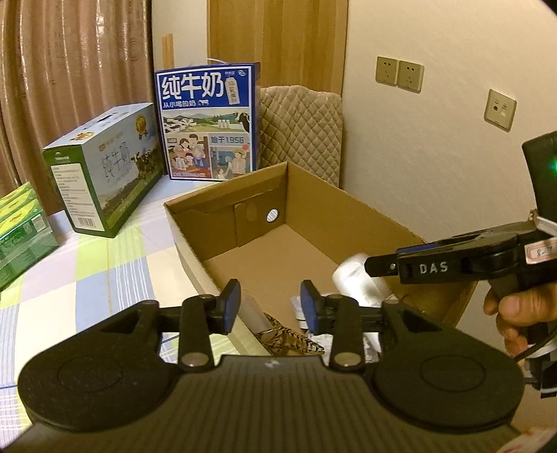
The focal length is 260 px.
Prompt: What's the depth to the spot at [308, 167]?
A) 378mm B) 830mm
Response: B) 830mm

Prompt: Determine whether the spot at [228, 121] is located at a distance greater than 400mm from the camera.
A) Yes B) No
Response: A) Yes

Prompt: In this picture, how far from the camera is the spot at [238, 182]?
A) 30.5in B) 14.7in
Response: B) 14.7in

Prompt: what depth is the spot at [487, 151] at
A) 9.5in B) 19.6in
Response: B) 19.6in

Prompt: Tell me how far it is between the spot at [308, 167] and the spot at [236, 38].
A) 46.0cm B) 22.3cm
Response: A) 46.0cm

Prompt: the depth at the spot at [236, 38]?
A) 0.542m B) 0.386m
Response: A) 0.542m

